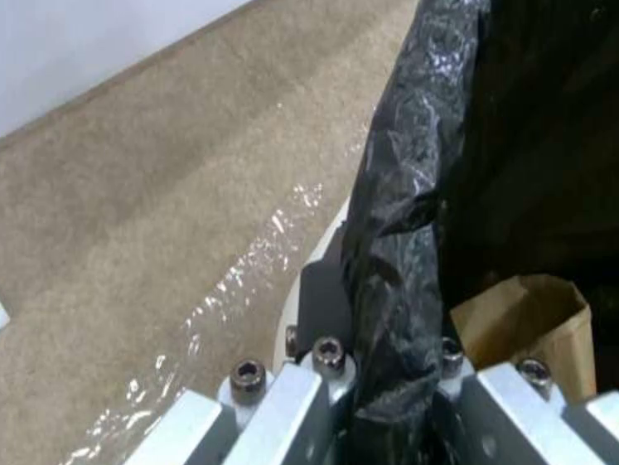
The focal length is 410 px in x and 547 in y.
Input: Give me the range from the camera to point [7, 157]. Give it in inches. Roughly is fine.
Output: From the viewpoint of this photo, point [7, 157] is 18 inches away.
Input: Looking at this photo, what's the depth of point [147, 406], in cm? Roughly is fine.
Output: Looking through the camera, point [147, 406] is about 39 centimeters away.
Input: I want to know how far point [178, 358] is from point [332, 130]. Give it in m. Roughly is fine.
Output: The straight-line distance between point [178, 358] and point [332, 130] is 0.34 meters.
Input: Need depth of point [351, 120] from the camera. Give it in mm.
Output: Seen from the camera, point [351, 120] lies at a depth of 639 millimeters.
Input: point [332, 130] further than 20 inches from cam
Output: Yes
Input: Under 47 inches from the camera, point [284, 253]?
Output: Yes
